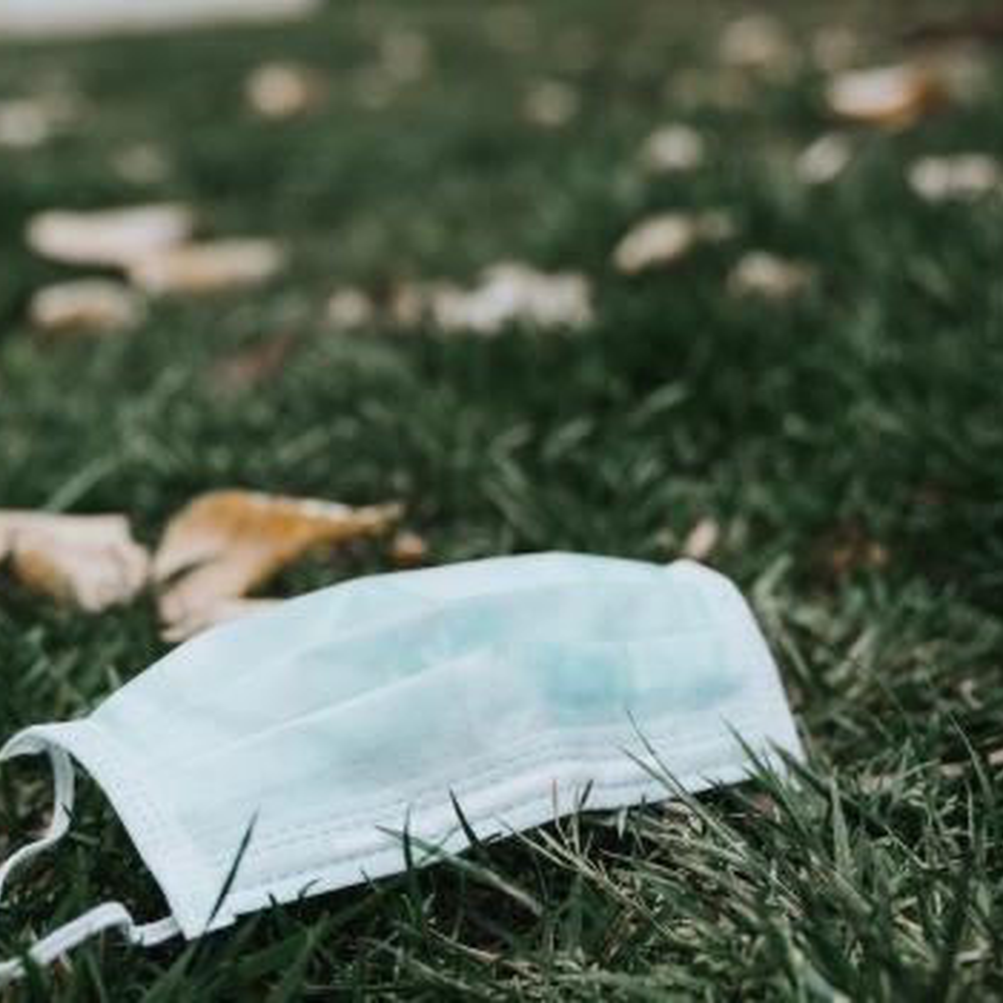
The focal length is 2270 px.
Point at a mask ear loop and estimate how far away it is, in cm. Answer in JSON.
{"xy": [70, 929], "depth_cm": 51.7}
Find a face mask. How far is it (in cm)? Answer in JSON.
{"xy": [405, 732], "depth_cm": 56.6}
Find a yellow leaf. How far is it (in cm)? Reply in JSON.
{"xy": [32, 548], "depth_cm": 69.9}
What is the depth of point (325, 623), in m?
0.58
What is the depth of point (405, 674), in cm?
57.3
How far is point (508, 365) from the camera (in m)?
0.86
